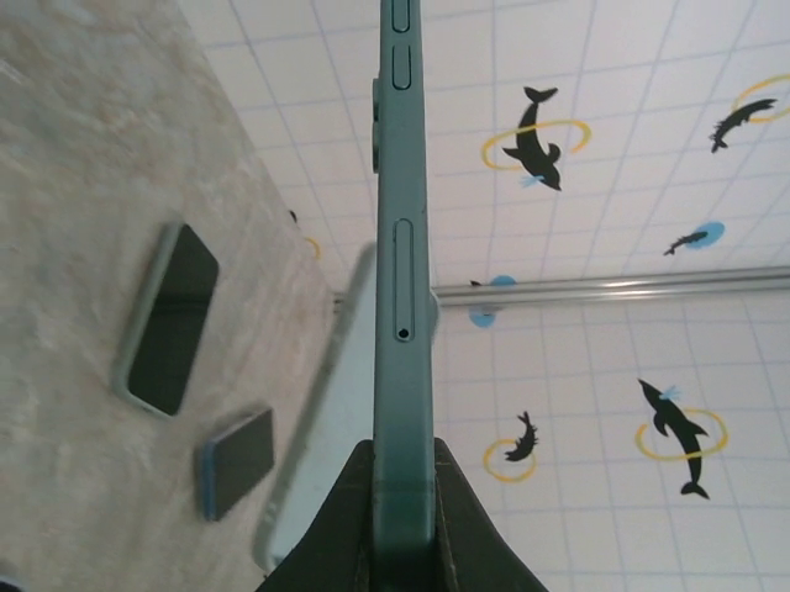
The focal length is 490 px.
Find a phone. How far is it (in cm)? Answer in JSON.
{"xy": [163, 336], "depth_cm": 36.0}
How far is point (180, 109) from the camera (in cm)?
41.9
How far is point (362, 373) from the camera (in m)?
0.23
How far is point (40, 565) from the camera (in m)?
0.26
